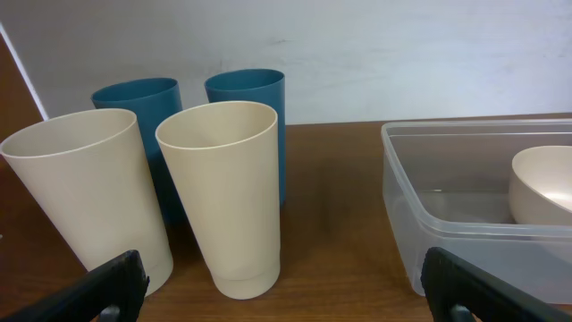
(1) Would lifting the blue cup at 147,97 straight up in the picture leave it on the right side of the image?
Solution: no
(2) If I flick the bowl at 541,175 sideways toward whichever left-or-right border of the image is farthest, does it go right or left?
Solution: left
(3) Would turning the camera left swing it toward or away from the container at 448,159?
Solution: away from
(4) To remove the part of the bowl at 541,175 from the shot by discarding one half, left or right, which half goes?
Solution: right
